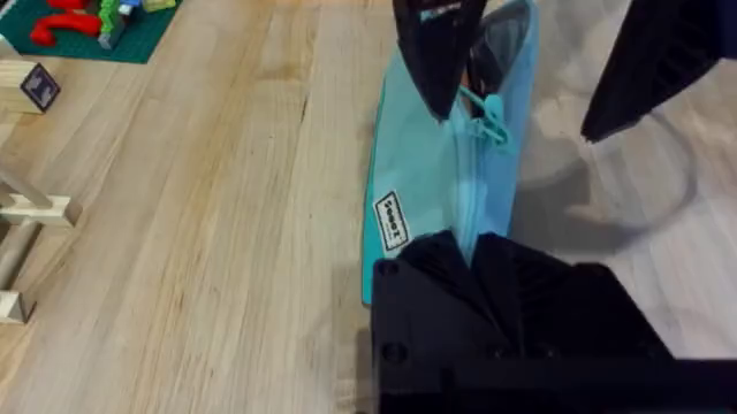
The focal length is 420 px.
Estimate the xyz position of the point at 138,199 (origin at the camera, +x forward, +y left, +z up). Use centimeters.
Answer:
(29.9, 16.2, 0.8)

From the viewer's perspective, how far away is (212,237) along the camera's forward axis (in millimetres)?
284

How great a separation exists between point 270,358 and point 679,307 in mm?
251

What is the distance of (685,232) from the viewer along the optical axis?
0.937 ft

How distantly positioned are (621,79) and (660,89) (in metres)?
0.020

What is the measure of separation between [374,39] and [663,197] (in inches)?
10.62

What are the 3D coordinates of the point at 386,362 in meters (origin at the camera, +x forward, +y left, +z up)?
(0.109, -0.005, -0.039)

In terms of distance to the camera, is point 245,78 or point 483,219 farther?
point 245,78

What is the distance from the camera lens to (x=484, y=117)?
8.06 inches

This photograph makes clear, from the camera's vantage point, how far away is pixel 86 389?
234 millimetres

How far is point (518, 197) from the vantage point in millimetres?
301

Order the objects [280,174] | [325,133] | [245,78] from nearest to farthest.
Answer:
[280,174] → [325,133] → [245,78]

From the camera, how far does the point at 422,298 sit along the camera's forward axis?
0.462 ft

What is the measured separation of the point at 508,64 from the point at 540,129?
0.123 meters

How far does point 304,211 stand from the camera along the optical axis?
0.295 meters

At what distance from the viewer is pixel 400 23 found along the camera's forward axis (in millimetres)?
168

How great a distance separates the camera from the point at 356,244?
0.281 metres

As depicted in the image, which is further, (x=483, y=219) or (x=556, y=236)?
(x=556, y=236)

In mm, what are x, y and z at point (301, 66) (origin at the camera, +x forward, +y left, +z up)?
(372, 57, 129)

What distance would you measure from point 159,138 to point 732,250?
417 millimetres

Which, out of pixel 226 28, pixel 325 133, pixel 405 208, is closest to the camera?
pixel 405 208

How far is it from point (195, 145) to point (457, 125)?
214 mm

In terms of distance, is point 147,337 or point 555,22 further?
point 555,22
